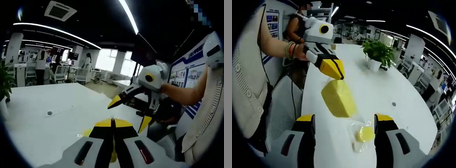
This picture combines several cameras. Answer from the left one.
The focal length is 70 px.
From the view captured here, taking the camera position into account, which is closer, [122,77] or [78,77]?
[78,77]

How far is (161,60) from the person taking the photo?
3836 mm

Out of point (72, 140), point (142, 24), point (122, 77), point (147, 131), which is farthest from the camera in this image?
point (122, 77)

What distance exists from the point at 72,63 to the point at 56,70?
5.154ft

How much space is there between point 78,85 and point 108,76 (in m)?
4.28

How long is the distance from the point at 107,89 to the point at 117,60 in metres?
2.41

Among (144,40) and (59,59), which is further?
(59,59)

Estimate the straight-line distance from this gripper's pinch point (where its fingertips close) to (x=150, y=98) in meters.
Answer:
0.13

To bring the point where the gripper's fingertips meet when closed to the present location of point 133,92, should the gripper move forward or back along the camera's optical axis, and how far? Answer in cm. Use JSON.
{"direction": "forward", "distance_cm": 9.5}

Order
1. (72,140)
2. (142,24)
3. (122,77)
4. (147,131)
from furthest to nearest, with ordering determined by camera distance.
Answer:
(122,77) > (142,24) > (147,131) > (72,140)

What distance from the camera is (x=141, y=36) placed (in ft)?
2.36

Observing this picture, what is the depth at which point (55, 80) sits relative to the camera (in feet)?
6.46

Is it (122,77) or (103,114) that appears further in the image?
(122,77)

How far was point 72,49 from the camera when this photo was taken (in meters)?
5.64

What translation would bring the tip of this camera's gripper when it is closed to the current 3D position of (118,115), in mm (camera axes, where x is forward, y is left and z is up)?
(478, -47, -220)

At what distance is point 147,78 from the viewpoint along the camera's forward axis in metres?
0.19

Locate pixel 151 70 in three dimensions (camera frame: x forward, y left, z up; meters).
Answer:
(0.173, -0.100, 0.035)

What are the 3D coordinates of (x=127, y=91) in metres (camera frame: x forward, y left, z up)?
(0.222, -0.043, -0.021)

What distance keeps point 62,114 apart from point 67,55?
22.449ft

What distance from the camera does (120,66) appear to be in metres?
5.15

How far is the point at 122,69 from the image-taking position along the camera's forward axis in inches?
200.94

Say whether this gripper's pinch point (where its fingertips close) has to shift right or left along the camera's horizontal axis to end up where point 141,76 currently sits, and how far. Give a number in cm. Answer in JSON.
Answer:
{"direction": "right", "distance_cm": 8.5}

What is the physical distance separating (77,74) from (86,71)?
0.42 metres

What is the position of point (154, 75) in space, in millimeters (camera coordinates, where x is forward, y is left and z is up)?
(169, -105, 23)

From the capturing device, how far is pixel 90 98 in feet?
2.59

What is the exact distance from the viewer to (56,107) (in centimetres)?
42.2

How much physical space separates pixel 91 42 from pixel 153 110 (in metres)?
5.42
